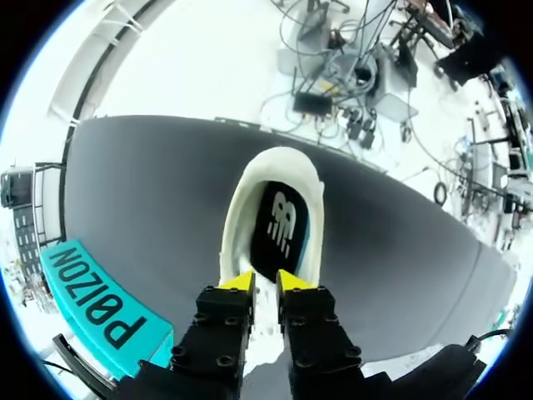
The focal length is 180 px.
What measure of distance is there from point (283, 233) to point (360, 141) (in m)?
0.846

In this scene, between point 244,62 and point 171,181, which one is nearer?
point 171,181

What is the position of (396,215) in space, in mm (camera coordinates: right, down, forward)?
(181, 15, 199)

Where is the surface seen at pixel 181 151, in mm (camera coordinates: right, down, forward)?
(-121, -73, 218)

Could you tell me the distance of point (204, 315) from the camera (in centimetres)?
6.8

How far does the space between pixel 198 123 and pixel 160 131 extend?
71 millimetres

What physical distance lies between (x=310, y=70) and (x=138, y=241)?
3.120ft

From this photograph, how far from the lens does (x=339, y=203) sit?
20.5 centimetres

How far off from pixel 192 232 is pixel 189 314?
0.521 feet

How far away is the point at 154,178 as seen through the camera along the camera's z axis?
0.225 metres

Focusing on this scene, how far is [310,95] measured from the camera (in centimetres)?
77.3

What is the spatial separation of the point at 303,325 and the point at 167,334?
0.323 m

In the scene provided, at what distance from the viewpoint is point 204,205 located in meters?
0.221

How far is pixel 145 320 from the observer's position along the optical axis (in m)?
0.221

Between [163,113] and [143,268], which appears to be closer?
[143,268]

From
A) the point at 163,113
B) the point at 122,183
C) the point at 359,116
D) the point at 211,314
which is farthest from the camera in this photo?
the point at 163,113

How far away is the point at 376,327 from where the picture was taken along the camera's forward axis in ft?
0.708

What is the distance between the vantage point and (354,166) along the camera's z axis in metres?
0.200

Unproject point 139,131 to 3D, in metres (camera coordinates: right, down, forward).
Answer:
(-0.216, -0.124, 0.222)

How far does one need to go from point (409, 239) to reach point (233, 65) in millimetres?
1324

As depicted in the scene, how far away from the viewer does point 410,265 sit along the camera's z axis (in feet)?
0.663

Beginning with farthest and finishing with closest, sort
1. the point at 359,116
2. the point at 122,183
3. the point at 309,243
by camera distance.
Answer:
the point at 359,116, the point at 122,183, the point at 309,243
